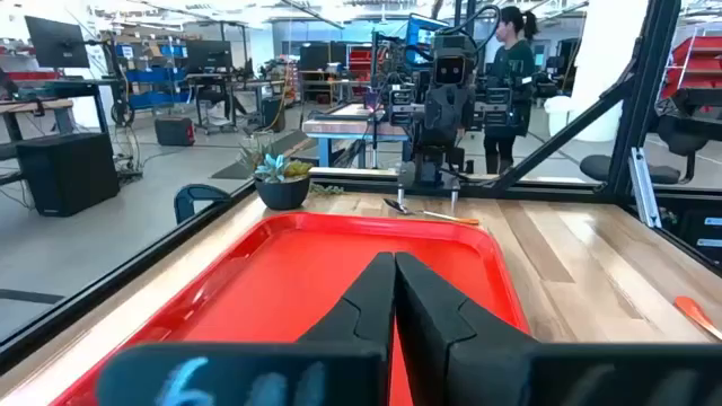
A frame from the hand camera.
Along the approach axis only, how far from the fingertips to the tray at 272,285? 285 millimeters
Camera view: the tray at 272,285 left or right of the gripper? left
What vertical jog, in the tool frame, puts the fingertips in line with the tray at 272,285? down by 185 millimeters
